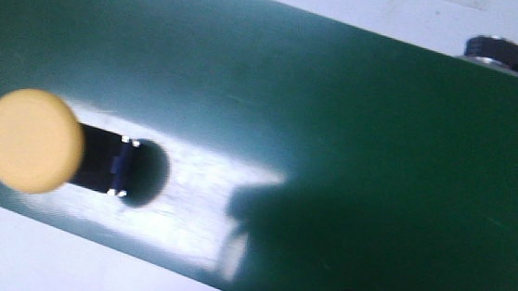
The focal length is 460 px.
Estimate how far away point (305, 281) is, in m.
0.229
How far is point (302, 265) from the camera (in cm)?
22.9
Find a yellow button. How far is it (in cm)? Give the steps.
Position in the image: (32, 133)
Endpoints: (32, 89), (32, 192)
Apparent size = 192 − 89 = 103 px
Actual size ≈ 3.6 cm
Depth = focal length × actual size ÷ apparent size = 460 × 3.6 ÷ 103 = 16.1 cm
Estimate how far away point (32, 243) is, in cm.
31.9
